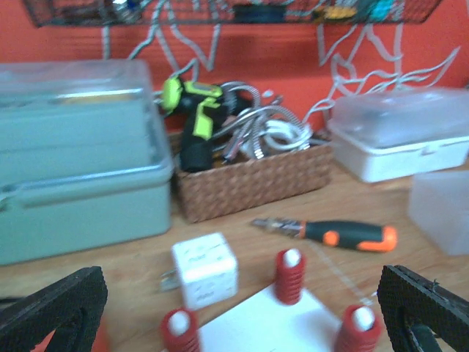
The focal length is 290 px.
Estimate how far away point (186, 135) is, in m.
0.427
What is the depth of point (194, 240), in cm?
31.9
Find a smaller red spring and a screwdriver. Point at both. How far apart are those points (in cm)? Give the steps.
Smaller red spring: pixel (289, 278), depth: about 27.6 cm
Screwdriver: pixel (352, 235), depth: about 36.8 cm
Gap across the image: about 10.1 cm
Depth gap = 36.8 - 27.6 = 9.2 cm
Distance = sqrt(gap across the image^2 + depth gap^2) = sqrt(10.1^2 + 9.2^2) = 13.7 cm
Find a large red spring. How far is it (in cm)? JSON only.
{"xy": [359, 334], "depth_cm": 21.5}
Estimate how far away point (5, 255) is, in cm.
34.3
